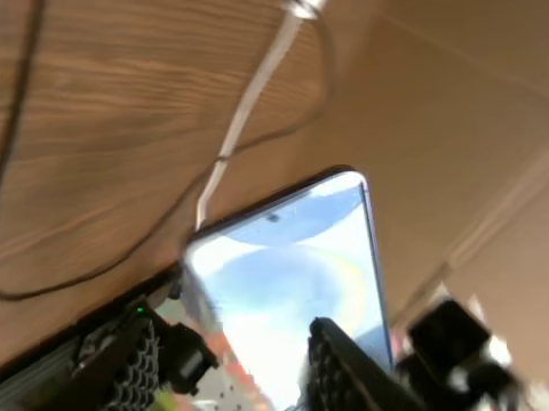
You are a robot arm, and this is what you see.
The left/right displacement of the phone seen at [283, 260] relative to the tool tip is 25 millimeters right.
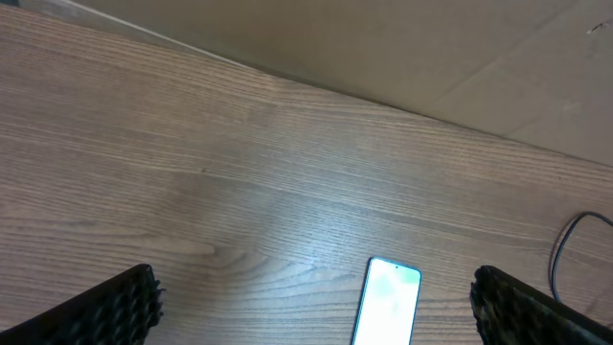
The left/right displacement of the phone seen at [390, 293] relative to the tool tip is 110 millimeters right.
